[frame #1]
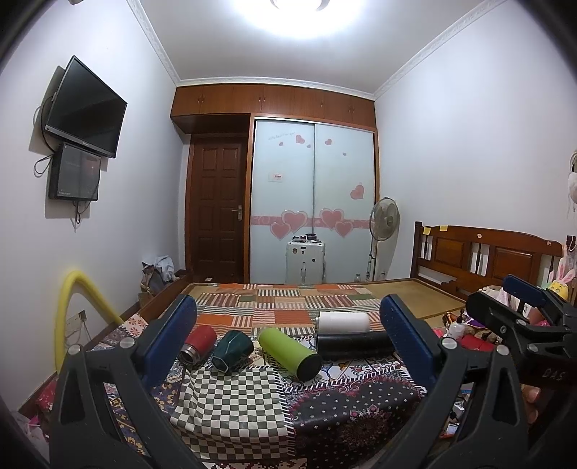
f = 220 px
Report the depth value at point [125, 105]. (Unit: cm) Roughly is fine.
106 centimetres

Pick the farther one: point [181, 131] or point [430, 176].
point [181, 131]

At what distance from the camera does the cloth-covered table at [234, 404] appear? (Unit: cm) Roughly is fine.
28 centimetres

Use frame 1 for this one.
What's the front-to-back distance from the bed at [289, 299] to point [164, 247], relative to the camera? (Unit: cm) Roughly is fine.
102 centimetres

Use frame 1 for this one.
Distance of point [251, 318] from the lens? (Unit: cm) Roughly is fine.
103 centimetres

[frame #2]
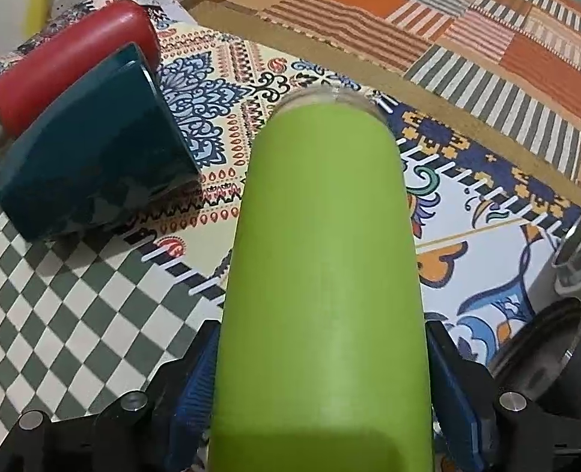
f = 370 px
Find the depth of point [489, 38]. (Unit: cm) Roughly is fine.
52 centimetres

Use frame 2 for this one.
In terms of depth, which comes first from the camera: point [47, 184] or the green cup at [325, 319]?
the green cup at [325, 319]

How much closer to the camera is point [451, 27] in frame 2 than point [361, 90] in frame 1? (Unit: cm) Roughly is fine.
173 centimetres

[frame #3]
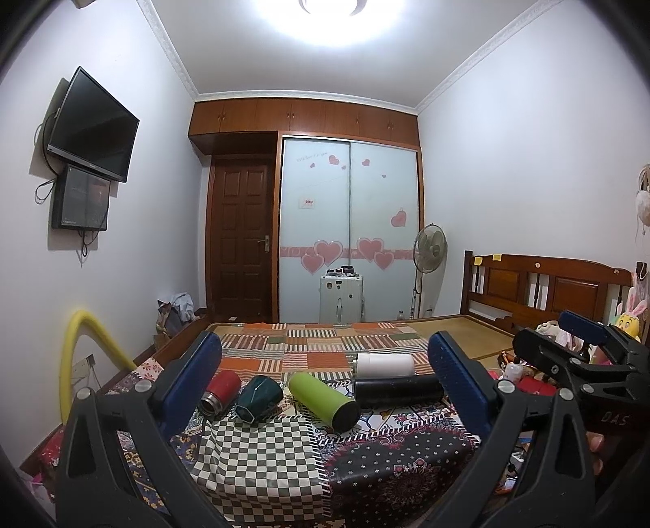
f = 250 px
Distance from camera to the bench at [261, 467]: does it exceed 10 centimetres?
yes

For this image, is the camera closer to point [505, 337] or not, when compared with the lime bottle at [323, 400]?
no

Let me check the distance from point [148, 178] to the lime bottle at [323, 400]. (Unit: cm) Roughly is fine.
193 centimetres

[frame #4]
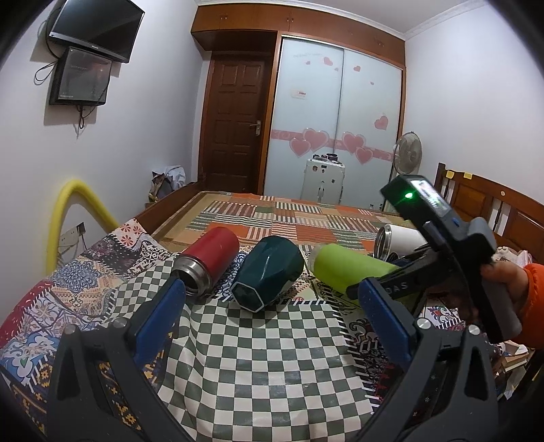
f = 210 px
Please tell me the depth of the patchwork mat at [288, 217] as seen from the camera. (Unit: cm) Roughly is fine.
108 centimetres

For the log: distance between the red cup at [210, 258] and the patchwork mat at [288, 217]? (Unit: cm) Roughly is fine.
85 centimetres

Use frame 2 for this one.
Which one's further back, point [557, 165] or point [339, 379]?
point [557, 165]

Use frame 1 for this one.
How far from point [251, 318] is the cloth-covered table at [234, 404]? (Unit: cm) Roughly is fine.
76 centimetres

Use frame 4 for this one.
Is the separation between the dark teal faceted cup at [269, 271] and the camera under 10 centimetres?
no

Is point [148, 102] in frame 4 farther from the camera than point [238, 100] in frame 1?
no

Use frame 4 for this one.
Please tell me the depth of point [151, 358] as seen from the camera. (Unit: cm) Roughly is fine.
6 centimetres

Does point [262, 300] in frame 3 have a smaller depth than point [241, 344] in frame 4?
no

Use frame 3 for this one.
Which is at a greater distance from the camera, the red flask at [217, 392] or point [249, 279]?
point [249, 279]

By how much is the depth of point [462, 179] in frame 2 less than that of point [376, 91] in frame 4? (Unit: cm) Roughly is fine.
159 centimetres

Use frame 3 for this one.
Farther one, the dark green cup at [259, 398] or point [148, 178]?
point [148, 178]

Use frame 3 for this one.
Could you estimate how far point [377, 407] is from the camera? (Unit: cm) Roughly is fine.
42 centimetres

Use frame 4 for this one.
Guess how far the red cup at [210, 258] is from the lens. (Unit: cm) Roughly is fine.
24 centimetres

